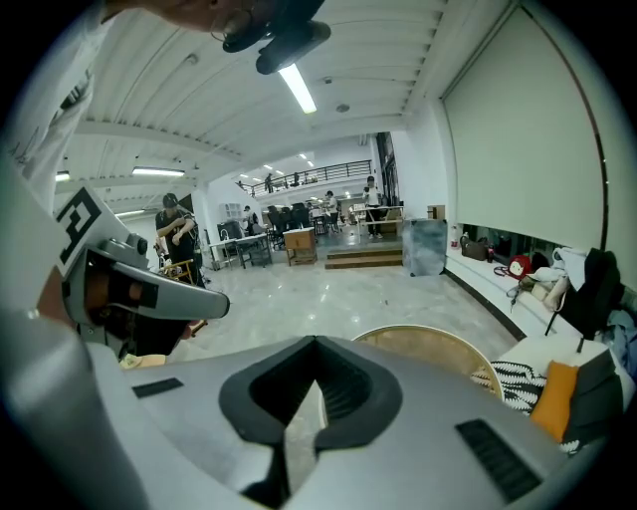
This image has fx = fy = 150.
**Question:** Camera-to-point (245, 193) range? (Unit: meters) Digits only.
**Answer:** 5.03

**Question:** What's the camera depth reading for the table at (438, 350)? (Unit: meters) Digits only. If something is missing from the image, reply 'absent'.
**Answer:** 0.49

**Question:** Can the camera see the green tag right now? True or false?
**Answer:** false

